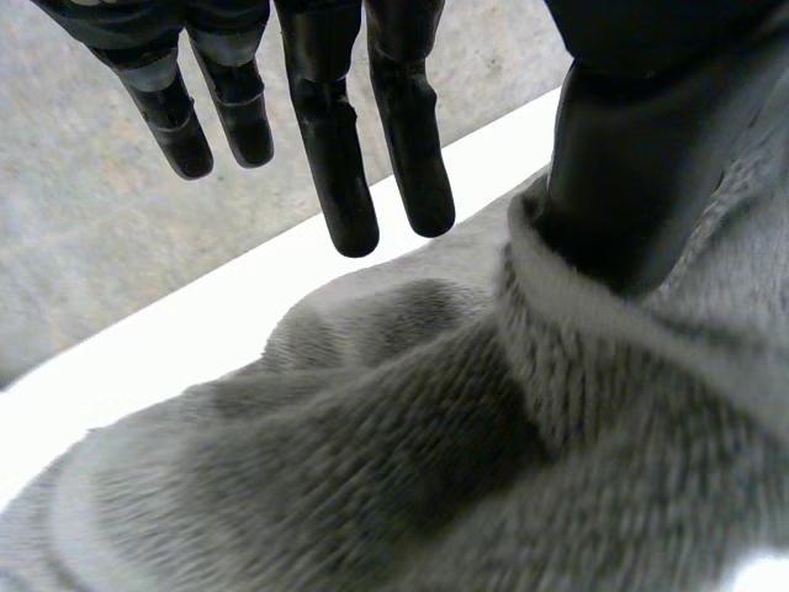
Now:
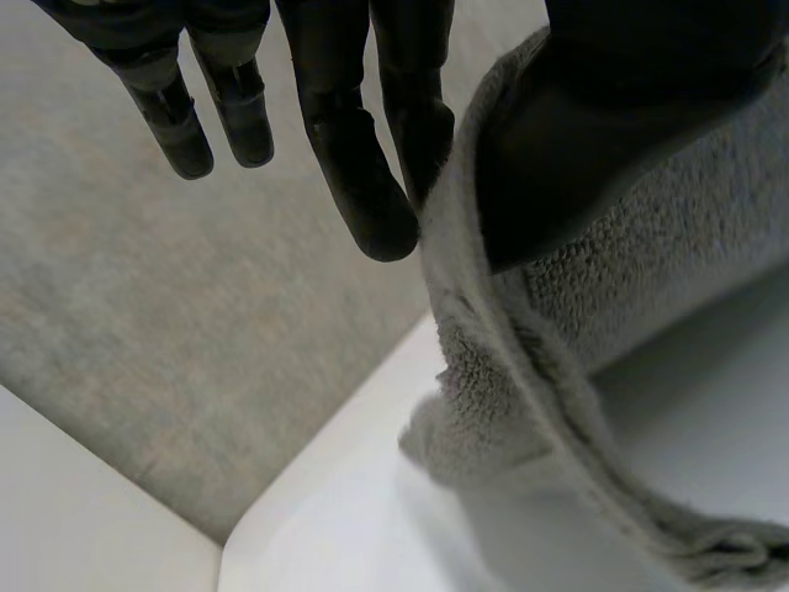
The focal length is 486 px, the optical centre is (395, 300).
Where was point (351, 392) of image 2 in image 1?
[197, 276]
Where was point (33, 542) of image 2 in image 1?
out of view
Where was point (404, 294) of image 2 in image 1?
[285, 194]
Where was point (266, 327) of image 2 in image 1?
[119, 176]
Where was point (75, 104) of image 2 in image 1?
out of view
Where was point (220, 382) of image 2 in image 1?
[46, 217]
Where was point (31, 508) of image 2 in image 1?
out of view
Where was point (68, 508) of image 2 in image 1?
out of view
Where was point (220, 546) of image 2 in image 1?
out of view
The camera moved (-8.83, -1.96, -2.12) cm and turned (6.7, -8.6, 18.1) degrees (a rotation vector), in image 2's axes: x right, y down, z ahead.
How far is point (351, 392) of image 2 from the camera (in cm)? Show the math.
Match in image 1: (197, 276)
Lens distortion: small
Without the rotation = (197, 276) rotated by (-6.7, 8.6, -18.1) degrees = (286, 381)
Disparity in x = 286 - 351 = -65 px
Pixels from centre = 286 - 395 = -109 px
Depth = (focal length * move right - pixels from centre * move ahead) / disparity = (486 * (-8.83) - (-109) * (-2.12)) / (-65) = (-4291.38 - 231.08) / (-65) = -4522.46 / (-65) = 69.6 cm
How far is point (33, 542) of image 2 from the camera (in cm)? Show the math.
Match in image 1: out of view, so can't triangulate
Depth ≈ 42.9 cm
